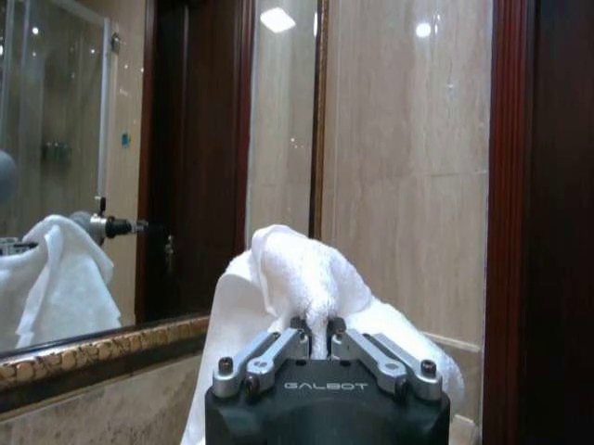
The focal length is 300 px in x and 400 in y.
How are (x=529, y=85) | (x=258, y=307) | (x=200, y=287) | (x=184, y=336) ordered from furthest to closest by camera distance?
(x=200, y=287)
(x=529, y=85)
(x=184, y=336)
(x=258, y=307)

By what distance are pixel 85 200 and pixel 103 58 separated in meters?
0.650

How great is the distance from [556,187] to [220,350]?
0.771 metres

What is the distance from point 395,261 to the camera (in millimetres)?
775

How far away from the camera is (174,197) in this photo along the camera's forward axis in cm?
154.8

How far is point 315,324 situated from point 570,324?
2.396ft

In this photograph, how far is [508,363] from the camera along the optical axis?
60.8cm

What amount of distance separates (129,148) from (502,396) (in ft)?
5.835

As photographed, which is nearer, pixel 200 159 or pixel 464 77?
pixel 464 77

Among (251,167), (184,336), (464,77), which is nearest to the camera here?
(184,336)

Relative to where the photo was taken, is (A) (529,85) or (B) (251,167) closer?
(A) (529,85)

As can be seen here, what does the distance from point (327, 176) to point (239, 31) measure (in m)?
0.633

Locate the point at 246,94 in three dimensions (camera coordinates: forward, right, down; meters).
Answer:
(1.113, -0.196, -0.368)

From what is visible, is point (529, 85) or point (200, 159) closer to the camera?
point (529, 85)

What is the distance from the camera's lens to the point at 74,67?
1826 millimetres

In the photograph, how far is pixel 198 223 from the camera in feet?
4.699

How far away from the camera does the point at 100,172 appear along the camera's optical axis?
1.780 metres

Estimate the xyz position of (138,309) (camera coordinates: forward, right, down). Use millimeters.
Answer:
(1467, -784, 304)

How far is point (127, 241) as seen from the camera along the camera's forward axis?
1.572 metres

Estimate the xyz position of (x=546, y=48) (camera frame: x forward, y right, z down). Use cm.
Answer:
(67.9, 56.3, -30.4)

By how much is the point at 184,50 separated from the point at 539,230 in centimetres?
158.0

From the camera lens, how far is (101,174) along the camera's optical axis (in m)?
1.775

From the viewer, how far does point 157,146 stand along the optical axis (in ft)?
5.029
